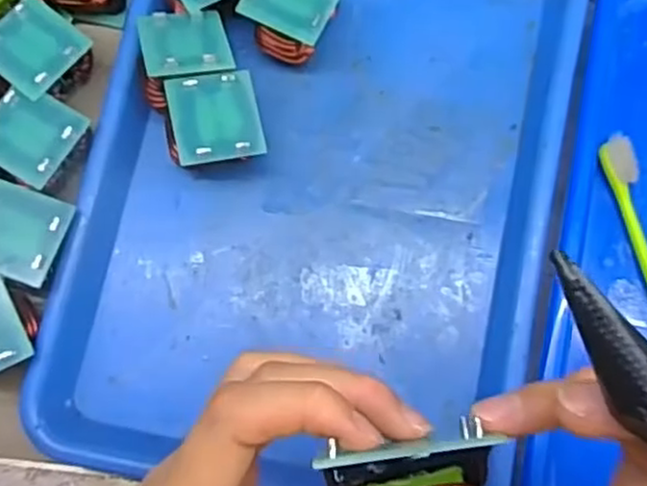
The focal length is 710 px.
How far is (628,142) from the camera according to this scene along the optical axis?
38.8cm

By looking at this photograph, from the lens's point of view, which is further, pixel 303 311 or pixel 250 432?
pixel 303 311

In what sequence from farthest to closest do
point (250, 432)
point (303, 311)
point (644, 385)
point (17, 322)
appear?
point (303, 311) → point (17, 322) → point (250, 432) → point (644, 385)

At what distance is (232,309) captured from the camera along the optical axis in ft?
1.275

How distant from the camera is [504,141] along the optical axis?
1.294 ft

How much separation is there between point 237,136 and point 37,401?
0.169 m

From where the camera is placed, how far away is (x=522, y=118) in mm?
396

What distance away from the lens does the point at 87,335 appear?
38.4cm

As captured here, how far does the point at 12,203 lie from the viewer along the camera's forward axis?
35.8 cm

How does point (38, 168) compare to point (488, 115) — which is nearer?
point (38, 168)

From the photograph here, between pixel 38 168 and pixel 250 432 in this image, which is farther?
pixel 38 168

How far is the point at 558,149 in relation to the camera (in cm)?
36.6

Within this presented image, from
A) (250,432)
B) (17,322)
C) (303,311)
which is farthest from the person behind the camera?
(303,311)

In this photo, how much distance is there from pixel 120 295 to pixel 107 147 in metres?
0.081

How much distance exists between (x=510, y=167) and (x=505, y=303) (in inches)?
3.00

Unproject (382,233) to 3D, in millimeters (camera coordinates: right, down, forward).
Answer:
(33, -5, 395)

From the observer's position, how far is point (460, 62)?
0.405 m

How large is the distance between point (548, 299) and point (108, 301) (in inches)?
9.22

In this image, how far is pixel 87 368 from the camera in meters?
0.383

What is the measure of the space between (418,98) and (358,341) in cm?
14.2

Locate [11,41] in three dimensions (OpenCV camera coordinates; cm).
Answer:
(-16.6, -10.7, 37.4)

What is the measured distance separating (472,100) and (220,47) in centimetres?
14.4

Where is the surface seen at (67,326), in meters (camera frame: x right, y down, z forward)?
(-0.134, 0.044, 0.370)
